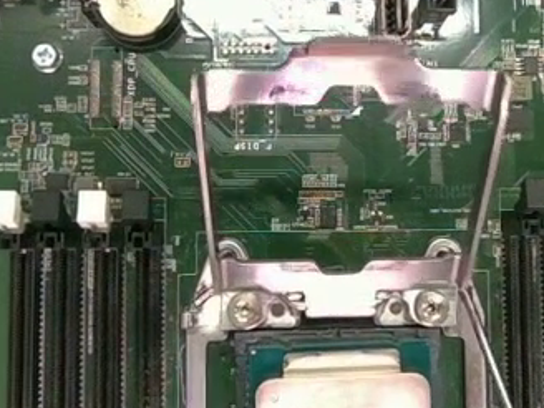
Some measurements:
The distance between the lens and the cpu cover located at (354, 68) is 0.170 metres.
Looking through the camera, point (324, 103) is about 0.169 metres away.
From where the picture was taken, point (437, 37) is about 0.172 metres away.
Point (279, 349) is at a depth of 0.162 metres.
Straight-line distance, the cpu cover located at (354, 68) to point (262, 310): 0.066 metres.
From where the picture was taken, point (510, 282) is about 0.167 metres away.
